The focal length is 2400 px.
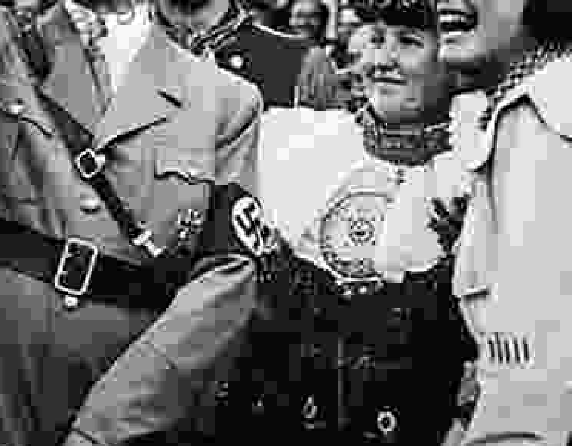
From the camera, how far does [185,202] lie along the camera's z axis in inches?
229

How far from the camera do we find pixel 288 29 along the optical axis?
20.0 feet

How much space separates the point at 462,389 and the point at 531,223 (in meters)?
0.77

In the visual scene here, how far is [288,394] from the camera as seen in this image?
5.84 metres

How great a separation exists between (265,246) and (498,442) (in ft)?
3.90

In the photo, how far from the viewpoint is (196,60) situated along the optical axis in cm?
597

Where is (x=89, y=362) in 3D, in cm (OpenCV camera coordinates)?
(-47, 33, 576)

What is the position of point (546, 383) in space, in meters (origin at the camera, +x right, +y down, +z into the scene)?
(0.53, 0.33, 4.86)

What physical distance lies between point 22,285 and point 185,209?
1.41 feet

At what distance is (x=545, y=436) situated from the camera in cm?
481

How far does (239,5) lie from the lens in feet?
20.0

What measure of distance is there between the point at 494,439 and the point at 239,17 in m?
1.62

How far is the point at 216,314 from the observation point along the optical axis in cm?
578

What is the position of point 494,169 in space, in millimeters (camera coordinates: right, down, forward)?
(441, -112, 5082)

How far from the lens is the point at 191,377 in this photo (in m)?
5.75

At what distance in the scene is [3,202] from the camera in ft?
19.0

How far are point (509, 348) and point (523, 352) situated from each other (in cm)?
9

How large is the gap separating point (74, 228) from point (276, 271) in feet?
1.65
